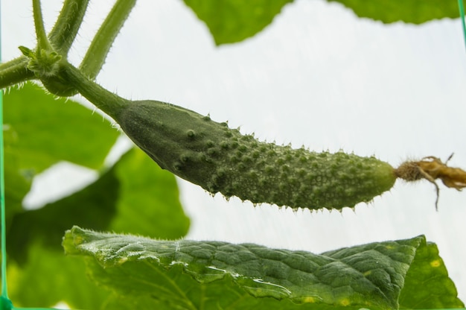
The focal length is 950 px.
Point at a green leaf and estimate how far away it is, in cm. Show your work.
Pixel: (108, 208)
Edge pixels: (8, 233), (176, 190)
Size in pixels = sqrt((176 - 8)^2 + (233 - 190)^2) = 173 px
Actual size: about 8.9 cm
Distance from the camera = focal length * actual size / size in pixels = 950 * 8.9 / 173 = 48.9 cm
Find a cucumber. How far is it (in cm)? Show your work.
Pixel: (240, 156)
Edge pixels: (63, 77), (387, 189)
Size in pixels = sqrt((387 - 63)^2 + (189 - 77)^2) = 343 px
Actual size: about 9.3 cm
Distance from the camera = focal length * actual size / size in pixels = 950 * 9.3 / 343 = 25.8 cm
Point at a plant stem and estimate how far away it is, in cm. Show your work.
Pixel: (94, 92)
Edge pixels: (62, 68), (120, 110)
Size in pixels = sqrt((120 - 62)^2 + (110 - 68)^2) = 72 px
Actual size: about 2.1 cm
Distance from the camera = focal length * actual size / size in pixels = 950 * 2.1 / 72 = 27.7 cm
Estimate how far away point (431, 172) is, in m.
0.251
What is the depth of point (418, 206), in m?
0.432
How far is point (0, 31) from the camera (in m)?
0.477
